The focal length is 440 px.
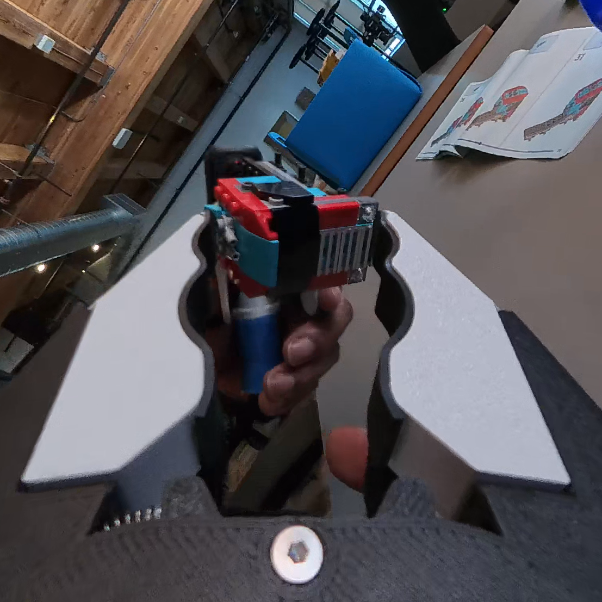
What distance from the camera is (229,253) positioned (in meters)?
0.145

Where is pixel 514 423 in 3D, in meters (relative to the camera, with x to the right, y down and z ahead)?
(0.034, 0.019, 0.073)

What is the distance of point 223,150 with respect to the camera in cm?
32.4

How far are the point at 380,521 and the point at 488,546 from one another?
1.3cm

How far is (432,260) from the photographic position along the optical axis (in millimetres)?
109

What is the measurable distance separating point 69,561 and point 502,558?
49 millimetres

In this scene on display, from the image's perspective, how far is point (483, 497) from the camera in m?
0.065

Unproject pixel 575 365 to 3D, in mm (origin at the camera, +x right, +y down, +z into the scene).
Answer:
(114, 25, 187)

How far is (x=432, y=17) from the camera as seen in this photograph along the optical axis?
136.4cm

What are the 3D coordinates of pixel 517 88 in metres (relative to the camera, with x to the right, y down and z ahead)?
(0.201, -0.199, 0.385)

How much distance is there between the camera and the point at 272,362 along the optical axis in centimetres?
26.8

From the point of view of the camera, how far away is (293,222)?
13.5 centimetres

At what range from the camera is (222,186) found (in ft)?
0.500

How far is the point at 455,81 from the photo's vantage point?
1.135 m
